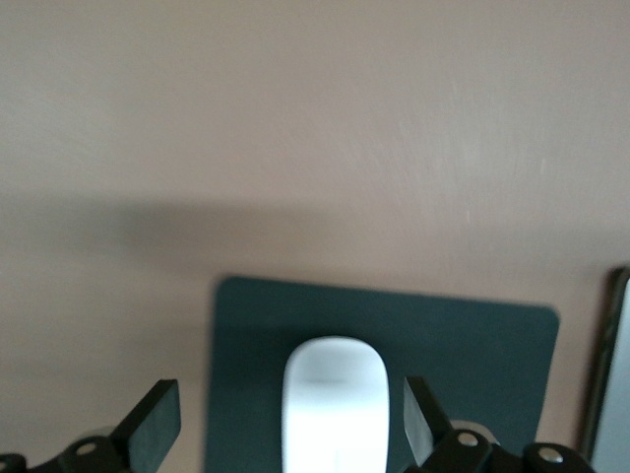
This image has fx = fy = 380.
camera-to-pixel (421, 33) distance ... 0.19 m
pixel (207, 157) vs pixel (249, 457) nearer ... Pixel (207, 157)
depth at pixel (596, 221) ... 0.21 m
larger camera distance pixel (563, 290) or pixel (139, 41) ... Pixel (563, 290)
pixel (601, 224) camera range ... 0.21 m
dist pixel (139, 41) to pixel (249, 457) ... 0.24 m
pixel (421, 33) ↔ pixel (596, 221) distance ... 0.14 m
